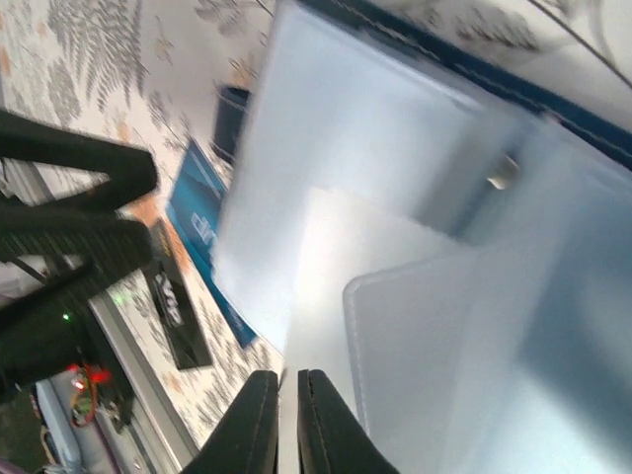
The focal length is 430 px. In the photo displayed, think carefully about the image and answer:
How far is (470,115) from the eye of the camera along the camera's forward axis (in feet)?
0.27

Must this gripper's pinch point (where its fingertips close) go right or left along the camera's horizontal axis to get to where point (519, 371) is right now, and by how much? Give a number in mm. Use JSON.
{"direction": "right", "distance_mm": 46}

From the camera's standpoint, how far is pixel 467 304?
0.10 m

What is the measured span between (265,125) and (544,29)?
0.07 m

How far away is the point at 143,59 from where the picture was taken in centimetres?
20.1

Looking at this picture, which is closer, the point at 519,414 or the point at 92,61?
the point at 519,414

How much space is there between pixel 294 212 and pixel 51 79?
0.30 metres

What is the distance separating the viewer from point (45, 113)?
0.35 m

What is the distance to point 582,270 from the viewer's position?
0.08m

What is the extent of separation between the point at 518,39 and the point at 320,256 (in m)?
0.07

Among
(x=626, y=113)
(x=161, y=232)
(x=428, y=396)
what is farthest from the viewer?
(x=161, y=232)

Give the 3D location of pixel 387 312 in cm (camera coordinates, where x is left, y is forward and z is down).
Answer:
(-1.8, 10.9, 1.9)

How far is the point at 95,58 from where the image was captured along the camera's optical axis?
243 millimetres

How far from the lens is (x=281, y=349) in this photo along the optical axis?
13.7cm

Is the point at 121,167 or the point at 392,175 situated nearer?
the point at 392,175

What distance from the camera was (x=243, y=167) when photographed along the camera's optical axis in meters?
0.12

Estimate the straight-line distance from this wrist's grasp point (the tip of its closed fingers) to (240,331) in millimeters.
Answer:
101

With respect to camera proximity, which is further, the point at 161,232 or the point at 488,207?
the point at 161,232

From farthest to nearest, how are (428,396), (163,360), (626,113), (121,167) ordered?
(163,360) > (121,167) > (428,396) > (626,113)

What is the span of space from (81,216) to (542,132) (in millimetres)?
106

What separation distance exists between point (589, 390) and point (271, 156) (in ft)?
0.28

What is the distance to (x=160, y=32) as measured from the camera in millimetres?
184

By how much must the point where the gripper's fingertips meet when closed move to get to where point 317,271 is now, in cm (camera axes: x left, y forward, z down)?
(-0.5, 2.0, -2.6)

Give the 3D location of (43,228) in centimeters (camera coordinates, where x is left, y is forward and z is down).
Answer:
(6.7, 9.9, -0.2)

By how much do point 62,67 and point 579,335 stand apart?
1.115 feet

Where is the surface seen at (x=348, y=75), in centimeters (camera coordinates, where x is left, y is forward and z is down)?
(-0.7, 9.2, -3.5)

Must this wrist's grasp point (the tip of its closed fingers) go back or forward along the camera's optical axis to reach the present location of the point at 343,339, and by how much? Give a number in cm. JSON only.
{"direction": "forward", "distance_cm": 2.6}
